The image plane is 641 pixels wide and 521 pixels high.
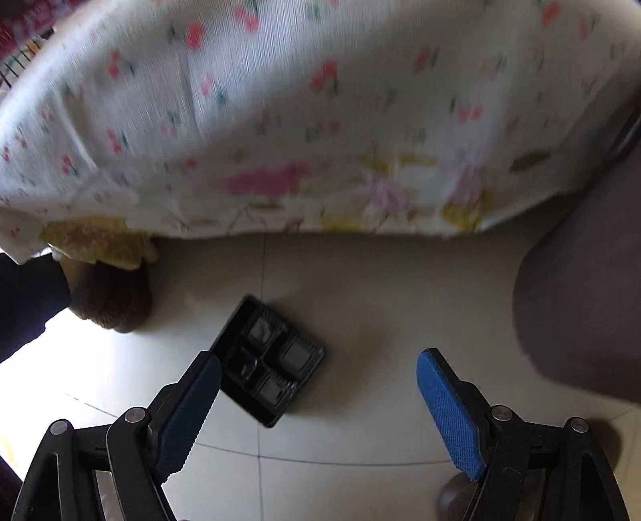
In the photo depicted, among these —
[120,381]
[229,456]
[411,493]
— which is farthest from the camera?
[120,381]

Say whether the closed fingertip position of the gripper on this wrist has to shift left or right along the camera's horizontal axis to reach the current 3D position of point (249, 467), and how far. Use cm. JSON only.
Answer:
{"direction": "left", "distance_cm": 9.0}

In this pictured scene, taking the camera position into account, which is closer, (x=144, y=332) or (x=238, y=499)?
(x=238, y=499)

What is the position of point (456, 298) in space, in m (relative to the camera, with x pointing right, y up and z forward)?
(0.157, -0.035, 0.293)

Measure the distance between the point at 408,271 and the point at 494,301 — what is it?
0.113 m

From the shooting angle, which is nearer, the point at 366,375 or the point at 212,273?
the point at 366,375

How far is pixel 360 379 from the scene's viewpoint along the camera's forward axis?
291 mm

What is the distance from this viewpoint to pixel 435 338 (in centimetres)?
28.8

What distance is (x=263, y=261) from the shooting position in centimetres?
35.0

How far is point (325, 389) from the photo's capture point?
29.3 cm

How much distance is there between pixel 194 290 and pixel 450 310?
1.098ft

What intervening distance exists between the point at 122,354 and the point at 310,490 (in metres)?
0.344

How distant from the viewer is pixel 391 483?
9.96 inches

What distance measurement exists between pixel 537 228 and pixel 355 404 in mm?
324

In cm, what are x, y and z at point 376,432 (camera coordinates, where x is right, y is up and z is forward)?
(6.4, -18.6, 27.4)

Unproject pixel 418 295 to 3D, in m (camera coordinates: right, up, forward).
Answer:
(0.112, -0.030, 0.302)

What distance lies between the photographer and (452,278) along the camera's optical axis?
29.8 cm

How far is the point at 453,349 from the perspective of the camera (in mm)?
281

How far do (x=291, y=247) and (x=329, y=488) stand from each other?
307mm

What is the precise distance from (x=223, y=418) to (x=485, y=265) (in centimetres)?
37.2

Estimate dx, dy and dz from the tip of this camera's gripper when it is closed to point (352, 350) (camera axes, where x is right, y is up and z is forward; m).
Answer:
(0.036, -0.055, 0.172)

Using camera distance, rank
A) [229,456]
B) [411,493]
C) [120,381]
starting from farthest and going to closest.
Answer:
[120,381] > [229,456] > [411,493]

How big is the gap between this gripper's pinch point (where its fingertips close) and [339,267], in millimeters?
200

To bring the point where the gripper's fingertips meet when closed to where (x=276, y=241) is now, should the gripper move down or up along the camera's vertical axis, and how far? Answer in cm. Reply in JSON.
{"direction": "up", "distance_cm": 7.1}

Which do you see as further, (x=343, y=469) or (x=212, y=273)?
(x=212, y=273)

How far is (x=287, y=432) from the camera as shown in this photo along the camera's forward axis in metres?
0.289

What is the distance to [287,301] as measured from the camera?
330mm
